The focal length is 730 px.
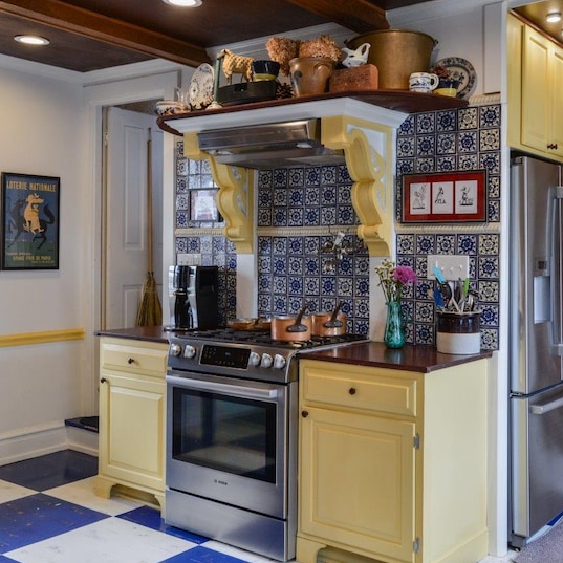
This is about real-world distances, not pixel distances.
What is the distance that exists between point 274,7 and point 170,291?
1508 millimetres

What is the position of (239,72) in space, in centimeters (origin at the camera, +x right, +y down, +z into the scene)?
(-20, -98, 345)

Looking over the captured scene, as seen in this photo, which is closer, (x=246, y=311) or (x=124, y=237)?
(x=246, y=311)

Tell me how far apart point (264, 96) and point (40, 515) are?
221cm

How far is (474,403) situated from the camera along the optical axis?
3011mm

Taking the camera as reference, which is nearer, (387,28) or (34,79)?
(387,28)

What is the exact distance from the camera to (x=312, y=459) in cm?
297

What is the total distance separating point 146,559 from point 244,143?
181 centimetres

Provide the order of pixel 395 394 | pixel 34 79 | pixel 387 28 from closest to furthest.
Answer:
pixel 395 394 < pixel 387 28 < pixel 34 79

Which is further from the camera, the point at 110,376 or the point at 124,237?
the point at 124,237

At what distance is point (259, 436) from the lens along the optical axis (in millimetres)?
3079

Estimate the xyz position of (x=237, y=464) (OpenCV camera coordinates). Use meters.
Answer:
(-0.19, 0.79, 3.17)

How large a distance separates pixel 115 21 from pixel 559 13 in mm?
2034

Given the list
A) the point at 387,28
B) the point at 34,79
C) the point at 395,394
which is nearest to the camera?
the point at 395,394

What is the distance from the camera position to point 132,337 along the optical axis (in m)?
3.63

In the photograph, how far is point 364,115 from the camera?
3096mm

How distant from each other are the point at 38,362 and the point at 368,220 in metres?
2.43

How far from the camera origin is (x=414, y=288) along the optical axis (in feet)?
10.9

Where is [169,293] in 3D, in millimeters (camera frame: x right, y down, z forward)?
(-595, 61, 3916)

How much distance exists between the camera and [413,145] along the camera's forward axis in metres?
3.31

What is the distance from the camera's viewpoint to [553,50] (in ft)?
11.4

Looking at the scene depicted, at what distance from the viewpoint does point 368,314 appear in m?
3.47

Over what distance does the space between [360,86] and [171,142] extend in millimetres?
1564
